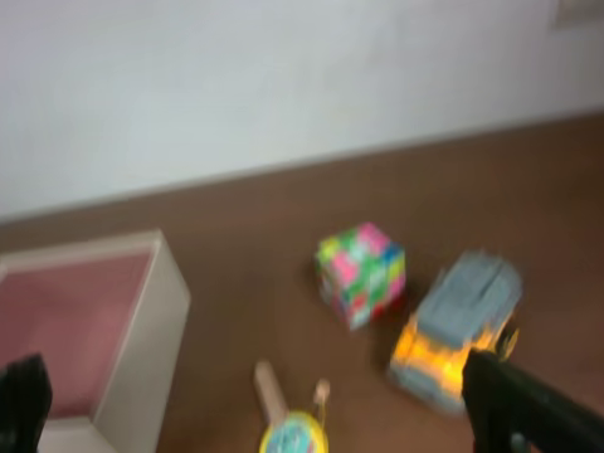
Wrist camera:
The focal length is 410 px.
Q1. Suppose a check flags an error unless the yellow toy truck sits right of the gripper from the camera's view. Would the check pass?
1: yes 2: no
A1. 1

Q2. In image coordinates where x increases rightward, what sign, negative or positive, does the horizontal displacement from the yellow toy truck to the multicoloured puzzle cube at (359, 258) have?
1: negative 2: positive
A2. 1

